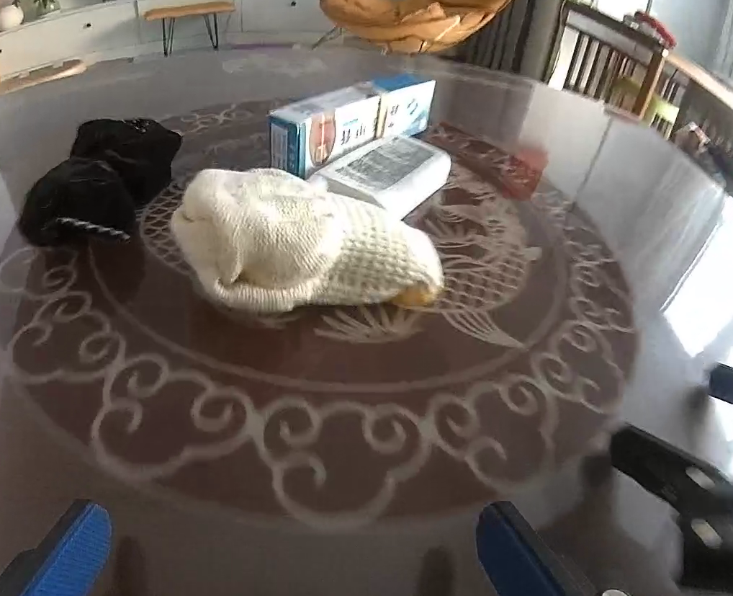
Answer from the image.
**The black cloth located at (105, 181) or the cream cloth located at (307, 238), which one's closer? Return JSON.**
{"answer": "cream cloth"}

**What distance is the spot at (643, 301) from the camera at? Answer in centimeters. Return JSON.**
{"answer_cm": 27.0}

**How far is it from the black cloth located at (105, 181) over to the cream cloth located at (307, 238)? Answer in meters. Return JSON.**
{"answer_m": 0.118}

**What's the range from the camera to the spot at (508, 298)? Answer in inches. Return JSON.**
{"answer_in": 9.3}

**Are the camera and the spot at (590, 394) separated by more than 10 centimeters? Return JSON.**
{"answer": true}

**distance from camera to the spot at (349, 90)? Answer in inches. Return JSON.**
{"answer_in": 11.5}

